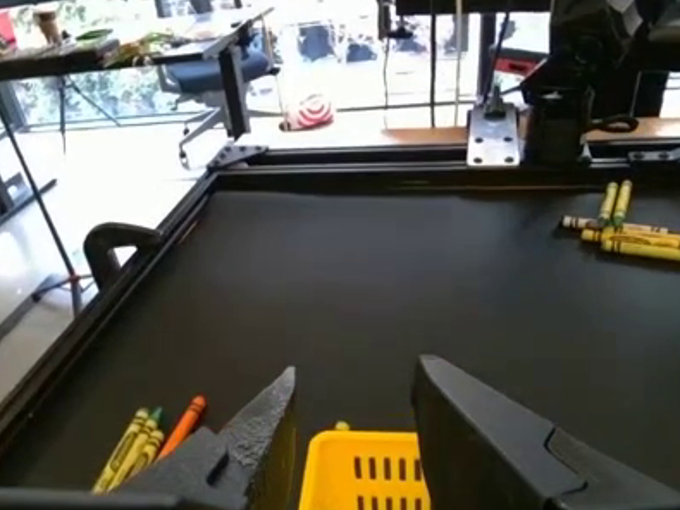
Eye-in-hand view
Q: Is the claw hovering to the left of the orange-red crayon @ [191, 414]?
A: no
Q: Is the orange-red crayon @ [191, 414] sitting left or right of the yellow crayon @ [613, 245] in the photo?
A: left
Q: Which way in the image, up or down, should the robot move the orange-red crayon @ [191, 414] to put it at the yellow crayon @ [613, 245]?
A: up
